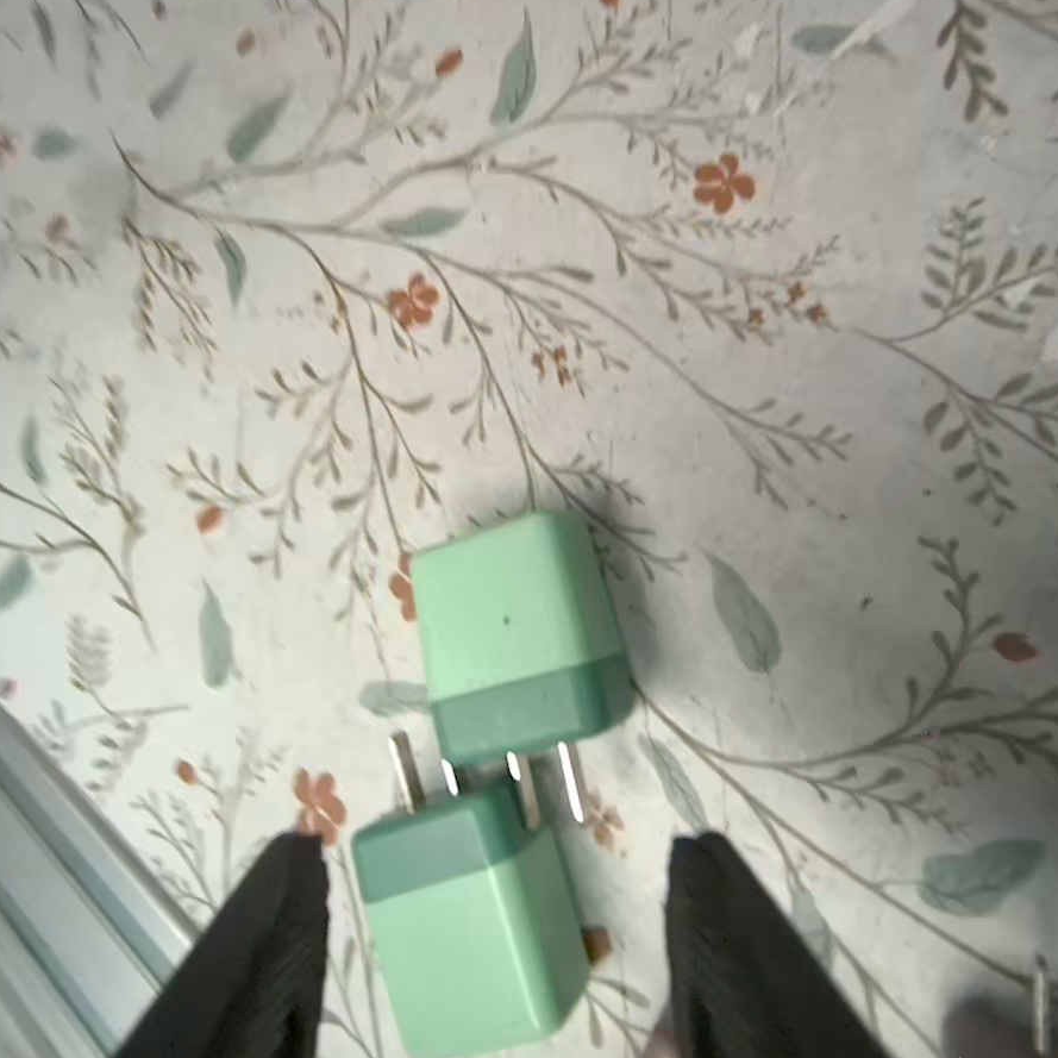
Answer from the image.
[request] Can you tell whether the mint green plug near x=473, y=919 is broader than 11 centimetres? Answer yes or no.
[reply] No
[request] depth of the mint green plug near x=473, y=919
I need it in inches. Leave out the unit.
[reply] 6.7
